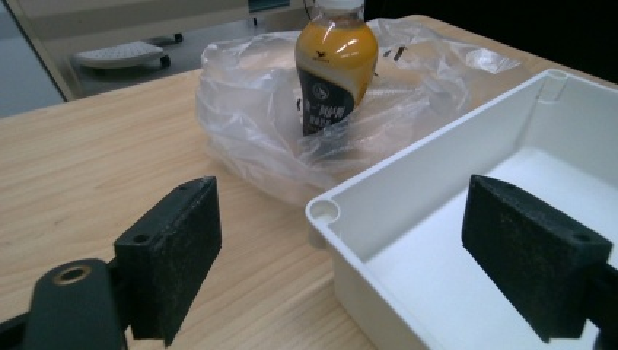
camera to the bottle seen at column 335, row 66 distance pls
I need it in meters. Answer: About 0.209 m from the camera.
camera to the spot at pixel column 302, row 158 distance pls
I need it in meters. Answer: About 0.201 m from the camera.
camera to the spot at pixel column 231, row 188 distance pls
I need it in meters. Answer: About 0.292 m from the camera.
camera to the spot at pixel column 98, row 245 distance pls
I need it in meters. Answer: About 0.246 m from the camera.
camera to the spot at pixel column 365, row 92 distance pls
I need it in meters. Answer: About 0.234 m from the camera.
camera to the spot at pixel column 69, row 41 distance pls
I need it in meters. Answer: About 1.116 m from the camera.
